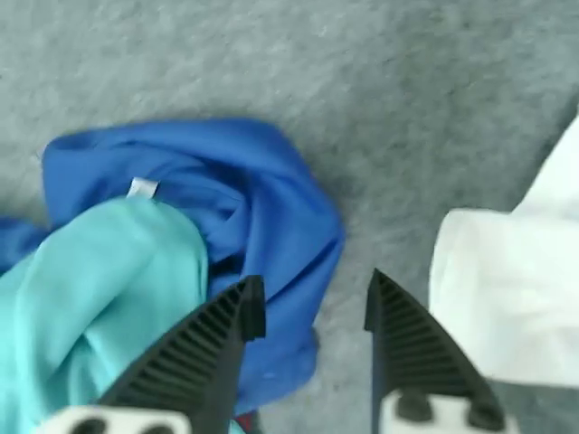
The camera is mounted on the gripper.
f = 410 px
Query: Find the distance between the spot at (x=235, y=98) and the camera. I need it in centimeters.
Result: 22.1 centimeters
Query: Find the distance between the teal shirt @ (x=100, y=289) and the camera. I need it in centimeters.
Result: 16.3 centimeters
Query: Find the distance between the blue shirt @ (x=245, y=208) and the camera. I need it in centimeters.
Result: 18.5 centimeters
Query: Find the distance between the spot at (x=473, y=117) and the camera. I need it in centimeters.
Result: 20.0 centimeters
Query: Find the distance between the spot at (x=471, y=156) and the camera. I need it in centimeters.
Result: 20.0 centimeters
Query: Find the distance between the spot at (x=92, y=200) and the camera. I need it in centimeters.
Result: 21.4 centimeters
